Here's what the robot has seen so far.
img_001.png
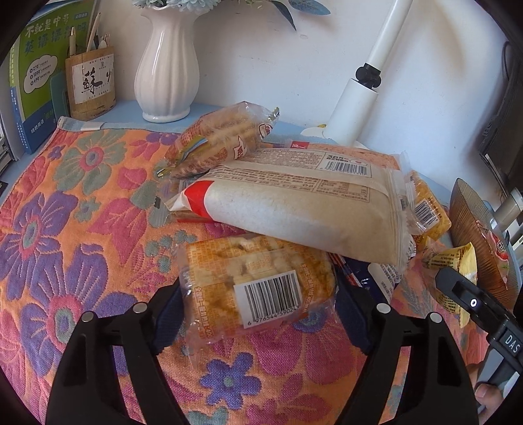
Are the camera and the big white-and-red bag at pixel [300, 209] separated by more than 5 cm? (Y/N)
Y

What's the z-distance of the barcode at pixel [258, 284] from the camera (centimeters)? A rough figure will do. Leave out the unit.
9

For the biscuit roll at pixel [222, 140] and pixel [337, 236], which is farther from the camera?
biscuit roll at pixel [222, 140]

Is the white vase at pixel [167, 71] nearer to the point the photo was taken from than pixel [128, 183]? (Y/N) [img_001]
N

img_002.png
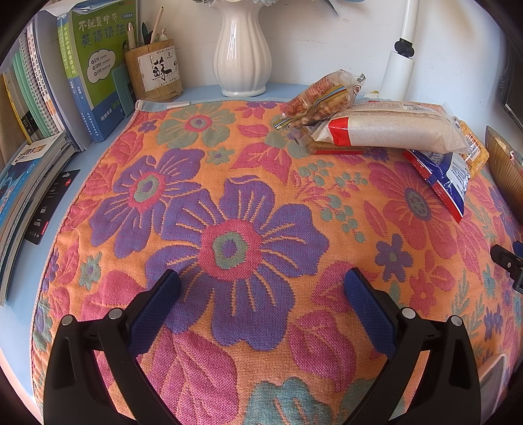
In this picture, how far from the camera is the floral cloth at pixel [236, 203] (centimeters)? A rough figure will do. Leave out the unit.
14

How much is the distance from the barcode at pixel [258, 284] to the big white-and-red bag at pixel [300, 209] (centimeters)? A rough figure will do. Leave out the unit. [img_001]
4

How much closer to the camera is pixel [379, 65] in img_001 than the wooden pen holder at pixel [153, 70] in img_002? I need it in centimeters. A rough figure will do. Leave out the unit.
6

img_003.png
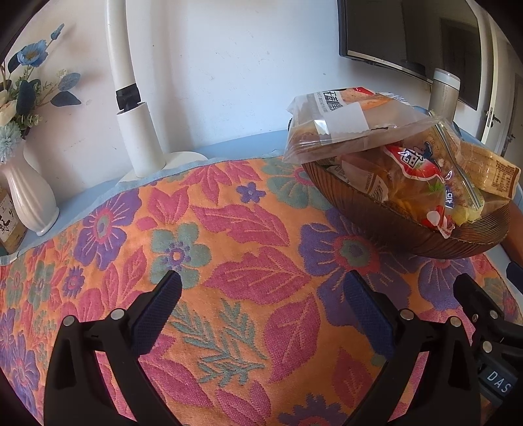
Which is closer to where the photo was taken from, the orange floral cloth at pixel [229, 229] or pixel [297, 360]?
pixel [297, 360]

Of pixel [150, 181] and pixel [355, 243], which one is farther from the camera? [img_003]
pixel [150, 181]

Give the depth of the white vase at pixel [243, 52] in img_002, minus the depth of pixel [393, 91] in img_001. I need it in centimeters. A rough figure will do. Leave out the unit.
-4

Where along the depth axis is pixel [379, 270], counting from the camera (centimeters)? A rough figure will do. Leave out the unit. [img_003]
14

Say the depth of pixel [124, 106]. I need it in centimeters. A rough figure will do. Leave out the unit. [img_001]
26

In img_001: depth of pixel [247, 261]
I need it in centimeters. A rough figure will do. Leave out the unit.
9

